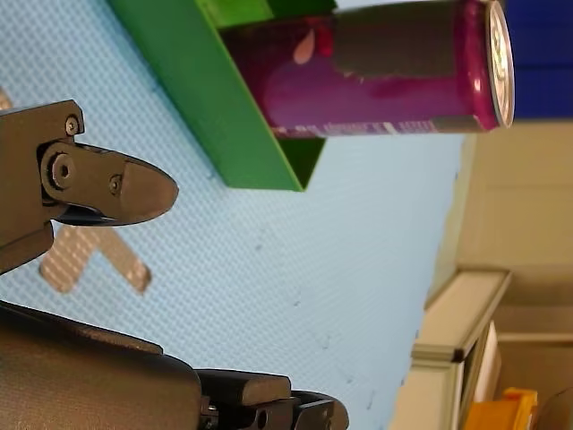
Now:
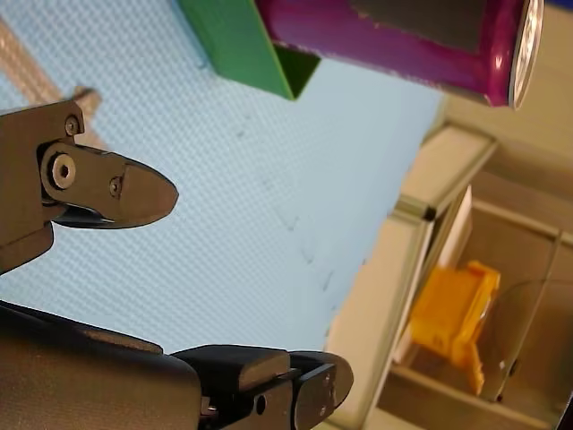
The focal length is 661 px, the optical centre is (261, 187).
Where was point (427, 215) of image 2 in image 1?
[456, 358]
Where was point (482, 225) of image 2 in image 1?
[510, 356]
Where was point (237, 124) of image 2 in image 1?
[253, 236]
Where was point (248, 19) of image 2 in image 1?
[246, 109]
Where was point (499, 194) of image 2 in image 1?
[521, 323]
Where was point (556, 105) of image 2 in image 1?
[560, 219]
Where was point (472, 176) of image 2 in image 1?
[493, 310]
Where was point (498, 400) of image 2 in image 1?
out of view
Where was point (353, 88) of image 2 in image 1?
[358, 205]
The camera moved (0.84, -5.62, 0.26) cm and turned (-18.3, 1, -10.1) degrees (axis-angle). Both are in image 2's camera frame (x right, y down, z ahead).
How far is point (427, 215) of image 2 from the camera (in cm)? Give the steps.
Same point in image 1: (456, 358)
Lens distortion: too large to triangulate
Depth ≈ 136.7 cm
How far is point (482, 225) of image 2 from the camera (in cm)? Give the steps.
Same point in image 1: (510, 356)
Lens distortion: too large to triangulate
Depth ≈ 170.5 cm
